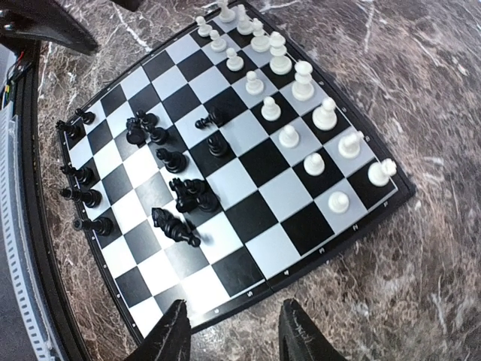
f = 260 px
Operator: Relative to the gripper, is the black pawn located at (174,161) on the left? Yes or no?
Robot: yes
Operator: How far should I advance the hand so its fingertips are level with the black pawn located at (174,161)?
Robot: 0.140 metres
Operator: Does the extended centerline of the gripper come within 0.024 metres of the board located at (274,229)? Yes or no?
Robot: no
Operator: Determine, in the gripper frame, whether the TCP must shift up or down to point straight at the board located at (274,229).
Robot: down
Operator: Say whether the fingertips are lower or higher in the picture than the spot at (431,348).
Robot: higher
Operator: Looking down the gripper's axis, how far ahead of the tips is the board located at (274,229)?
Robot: 0.098 metres
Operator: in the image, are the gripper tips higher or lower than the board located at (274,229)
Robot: lower
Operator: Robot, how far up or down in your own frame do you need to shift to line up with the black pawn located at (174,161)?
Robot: up 0.009 metres
